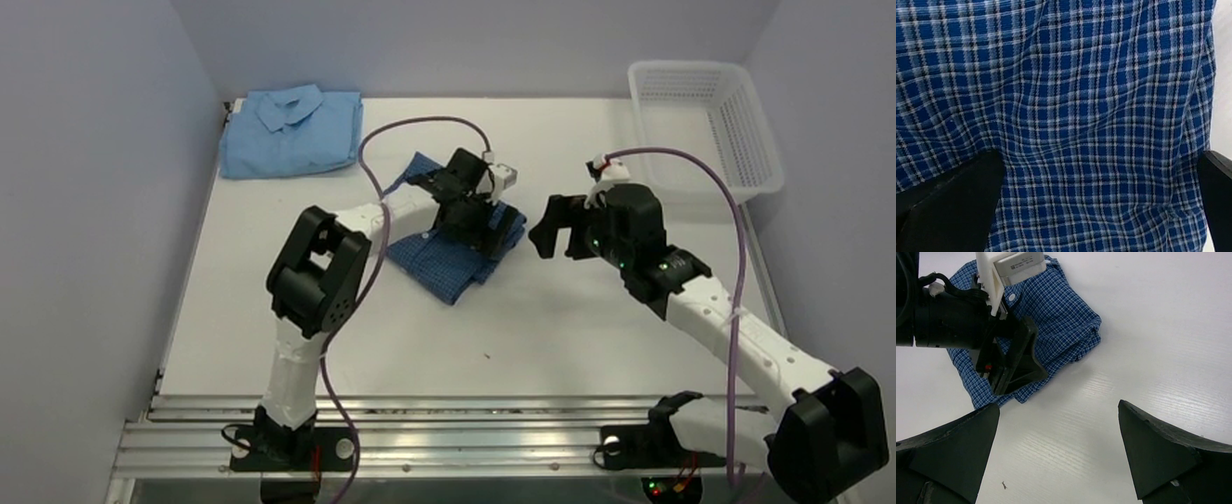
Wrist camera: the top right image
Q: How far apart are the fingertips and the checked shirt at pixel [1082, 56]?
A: It's 0.043 metres.
